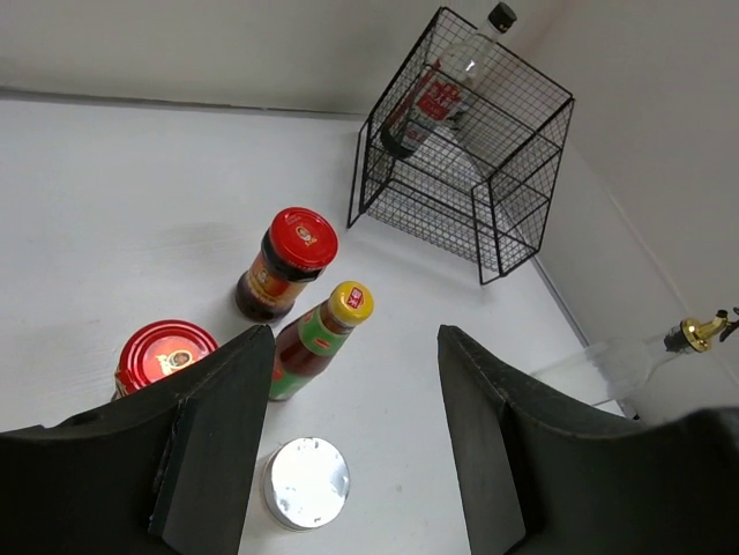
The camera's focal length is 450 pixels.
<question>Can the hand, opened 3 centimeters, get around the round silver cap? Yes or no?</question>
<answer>No</answer>
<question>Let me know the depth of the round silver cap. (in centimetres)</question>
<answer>29.7 centimeters</answer>
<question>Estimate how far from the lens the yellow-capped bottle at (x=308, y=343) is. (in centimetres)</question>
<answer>37.0 centimeters</answer>
